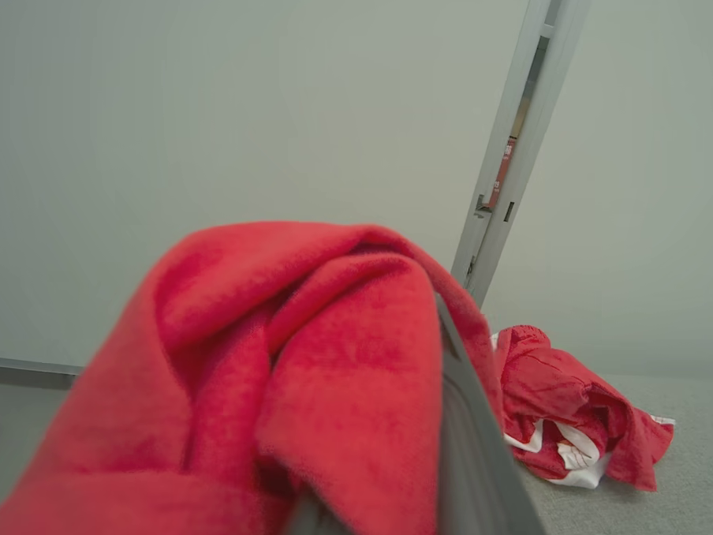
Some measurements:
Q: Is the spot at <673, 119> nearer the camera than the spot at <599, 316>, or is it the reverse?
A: The spot at <673, 119> is nearer the lens.
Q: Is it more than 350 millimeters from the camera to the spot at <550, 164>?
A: yes
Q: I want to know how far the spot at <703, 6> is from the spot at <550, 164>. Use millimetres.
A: ~307 millimeters
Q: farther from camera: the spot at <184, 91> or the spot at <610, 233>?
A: Probably the spot at <610, 233>.
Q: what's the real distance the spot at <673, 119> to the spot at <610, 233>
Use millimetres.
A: 205 millimeters or so.
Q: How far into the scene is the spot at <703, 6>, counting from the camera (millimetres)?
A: I'd say 494 millimeters.
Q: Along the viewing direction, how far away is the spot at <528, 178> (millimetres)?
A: Depth: 612 millimeters.
